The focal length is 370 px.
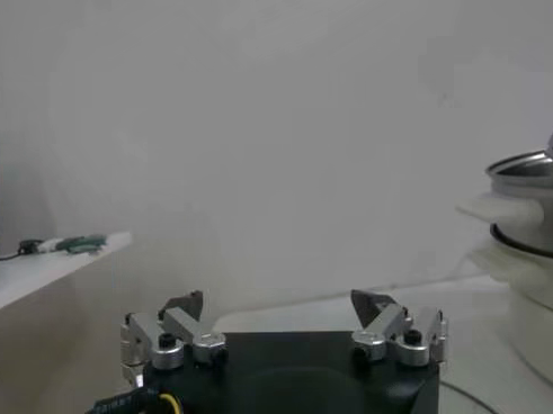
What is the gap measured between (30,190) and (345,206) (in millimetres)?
644

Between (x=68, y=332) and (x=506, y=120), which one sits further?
(x=68, y=332)

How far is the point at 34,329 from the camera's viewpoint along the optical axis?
79.0 centimetres

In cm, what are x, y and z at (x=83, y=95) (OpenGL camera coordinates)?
(-37.8, 22.0, -70.6)

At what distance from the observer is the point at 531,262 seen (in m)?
0.358

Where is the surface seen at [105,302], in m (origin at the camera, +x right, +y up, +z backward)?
(-0.365, -0.202, -0.765)

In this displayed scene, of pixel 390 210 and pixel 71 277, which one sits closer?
pixel 390 210

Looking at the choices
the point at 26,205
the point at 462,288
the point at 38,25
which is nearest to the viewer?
the point at 462,288

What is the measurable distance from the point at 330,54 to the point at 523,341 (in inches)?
20.00

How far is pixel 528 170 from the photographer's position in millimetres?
478

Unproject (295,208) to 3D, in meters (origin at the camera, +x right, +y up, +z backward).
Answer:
(0.035, -0.003, -0.699)

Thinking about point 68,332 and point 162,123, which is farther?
point 68,332

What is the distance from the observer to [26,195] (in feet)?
2.458

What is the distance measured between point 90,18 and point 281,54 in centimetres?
37.1

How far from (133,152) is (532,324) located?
673 mm

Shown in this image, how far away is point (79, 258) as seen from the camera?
47.8 centimetres

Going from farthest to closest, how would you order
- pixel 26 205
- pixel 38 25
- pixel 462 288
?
pixel 26 205 → pixel 38 25 → pixel 462 288

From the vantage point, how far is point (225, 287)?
0.735m

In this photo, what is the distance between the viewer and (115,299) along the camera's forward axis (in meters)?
0.762

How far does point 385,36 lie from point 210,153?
0.369 m

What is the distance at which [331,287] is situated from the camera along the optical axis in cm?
71.5

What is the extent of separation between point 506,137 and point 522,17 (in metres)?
0.191

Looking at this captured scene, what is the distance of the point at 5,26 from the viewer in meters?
0.701
